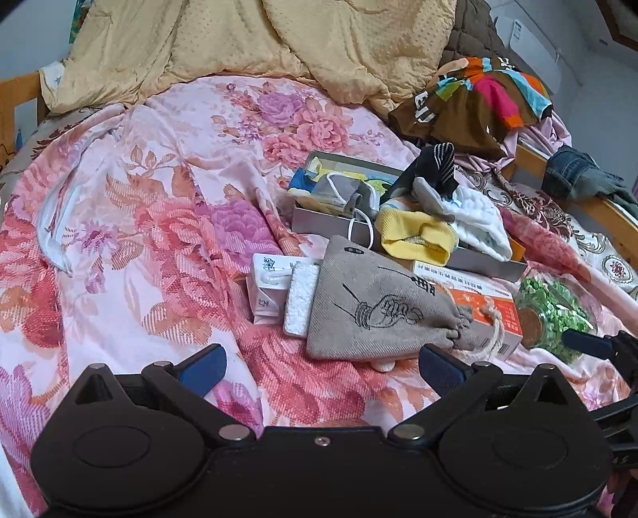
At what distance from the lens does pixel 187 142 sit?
0.439 metres

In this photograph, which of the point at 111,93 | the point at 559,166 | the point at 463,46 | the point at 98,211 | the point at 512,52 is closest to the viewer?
the point at 98,211

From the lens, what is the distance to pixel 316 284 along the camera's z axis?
0.209 metres

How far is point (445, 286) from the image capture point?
274mm

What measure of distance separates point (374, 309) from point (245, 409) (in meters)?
0.111

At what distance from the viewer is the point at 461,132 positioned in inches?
25.26

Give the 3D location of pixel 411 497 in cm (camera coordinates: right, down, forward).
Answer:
(1.6, 4.0, 4.1)

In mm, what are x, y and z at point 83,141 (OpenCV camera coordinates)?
(-266, -148, 225)

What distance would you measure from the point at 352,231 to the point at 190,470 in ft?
1.083

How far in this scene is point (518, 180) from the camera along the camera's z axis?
2.192 ft

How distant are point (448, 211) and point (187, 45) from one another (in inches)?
29.24

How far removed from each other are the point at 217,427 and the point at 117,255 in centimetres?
15.0

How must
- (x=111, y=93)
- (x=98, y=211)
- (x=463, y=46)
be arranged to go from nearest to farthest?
1. (x=98, y=211)
2. (x=111, y=93)
3. (x=463, y=46)

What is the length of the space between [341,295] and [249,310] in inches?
3.40

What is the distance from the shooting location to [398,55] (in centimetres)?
74.4

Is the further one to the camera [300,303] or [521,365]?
[521,365]

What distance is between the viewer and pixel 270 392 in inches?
6.61

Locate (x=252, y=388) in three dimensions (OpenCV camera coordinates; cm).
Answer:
(-3.7, 5.9, 14.6)

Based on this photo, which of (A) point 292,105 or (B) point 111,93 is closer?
(B) point 111,93

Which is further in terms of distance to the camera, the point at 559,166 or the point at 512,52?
the point at 512,52

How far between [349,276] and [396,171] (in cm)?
42.8

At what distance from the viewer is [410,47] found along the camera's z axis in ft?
2.306

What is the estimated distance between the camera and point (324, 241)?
358mm
